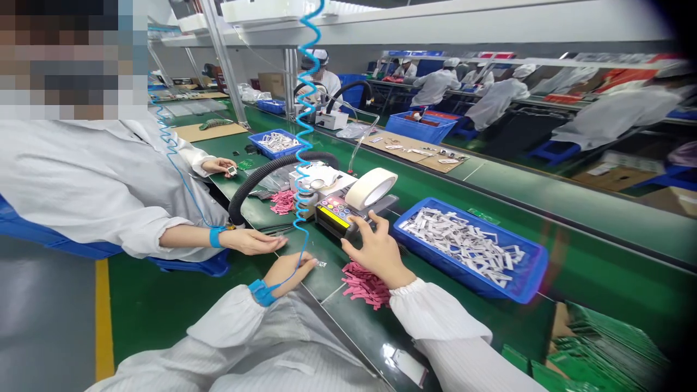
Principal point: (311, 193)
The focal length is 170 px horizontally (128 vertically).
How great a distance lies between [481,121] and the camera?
8.968ft

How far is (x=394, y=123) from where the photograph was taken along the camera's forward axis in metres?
1.79

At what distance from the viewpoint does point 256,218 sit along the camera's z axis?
49.8 cm

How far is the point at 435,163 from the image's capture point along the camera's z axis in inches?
30.02

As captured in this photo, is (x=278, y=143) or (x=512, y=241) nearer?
(x=512, y=241)

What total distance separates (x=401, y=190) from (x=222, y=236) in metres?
0.58

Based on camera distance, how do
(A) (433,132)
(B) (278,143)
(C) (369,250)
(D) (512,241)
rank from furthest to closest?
(A) (433,132)
(B) (278,143)
(D) (512,241)
(C) (369,250)

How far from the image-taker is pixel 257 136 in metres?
0.82

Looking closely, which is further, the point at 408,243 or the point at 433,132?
the point at 433,132

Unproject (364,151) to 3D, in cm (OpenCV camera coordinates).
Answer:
(26.0, -27.1, 82.9)

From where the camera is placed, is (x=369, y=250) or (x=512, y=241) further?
(x=512, y=241)

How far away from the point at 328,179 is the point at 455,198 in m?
0.49

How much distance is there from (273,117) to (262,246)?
1.40 metres

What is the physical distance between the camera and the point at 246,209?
0.53 meters

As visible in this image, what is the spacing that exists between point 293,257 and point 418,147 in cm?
96.3

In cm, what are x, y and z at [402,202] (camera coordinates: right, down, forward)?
(29.9, 3.8, 55.6)

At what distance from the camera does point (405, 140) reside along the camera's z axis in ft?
3.16

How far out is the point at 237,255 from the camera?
3.432 feet

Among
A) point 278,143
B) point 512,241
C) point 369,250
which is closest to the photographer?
point 369,250

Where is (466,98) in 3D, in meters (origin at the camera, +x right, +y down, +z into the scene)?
(3.100, -2.512, 3.369)

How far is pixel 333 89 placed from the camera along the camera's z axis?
61.01 inches

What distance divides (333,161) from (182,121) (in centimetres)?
127.5

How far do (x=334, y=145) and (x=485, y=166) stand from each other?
2.574 feet
